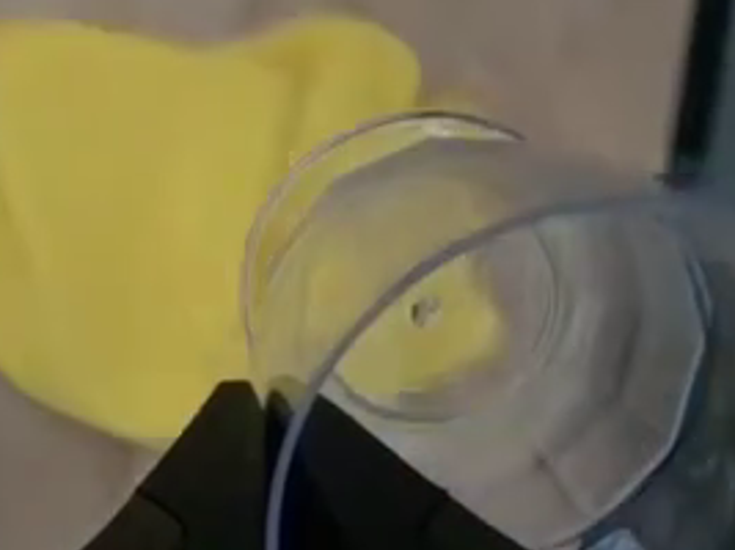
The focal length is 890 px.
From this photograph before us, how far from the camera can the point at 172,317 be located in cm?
32.2

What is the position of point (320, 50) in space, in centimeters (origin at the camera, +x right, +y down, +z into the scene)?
(-2.0, -8.9, 35.7)

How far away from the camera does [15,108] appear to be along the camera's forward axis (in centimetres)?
30.2

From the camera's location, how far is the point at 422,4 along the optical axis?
413 mm

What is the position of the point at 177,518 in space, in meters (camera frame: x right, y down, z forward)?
(-0.015, 0.019, 0.068)

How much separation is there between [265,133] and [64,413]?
13.2 cm

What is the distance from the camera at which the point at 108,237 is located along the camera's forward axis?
1.031 ft

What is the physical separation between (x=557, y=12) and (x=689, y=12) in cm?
7.2

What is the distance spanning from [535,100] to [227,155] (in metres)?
0.164

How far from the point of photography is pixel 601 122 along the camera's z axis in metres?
0.440

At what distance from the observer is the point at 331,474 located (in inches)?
3.14

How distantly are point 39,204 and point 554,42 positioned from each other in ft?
0.833

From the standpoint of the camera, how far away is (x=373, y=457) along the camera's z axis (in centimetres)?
8.4

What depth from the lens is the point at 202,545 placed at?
6.4cm

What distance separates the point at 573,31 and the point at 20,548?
334mm

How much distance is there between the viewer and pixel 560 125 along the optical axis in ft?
1.415

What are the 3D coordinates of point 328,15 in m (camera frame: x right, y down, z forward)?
(-0.018, -0.114, 0.395)
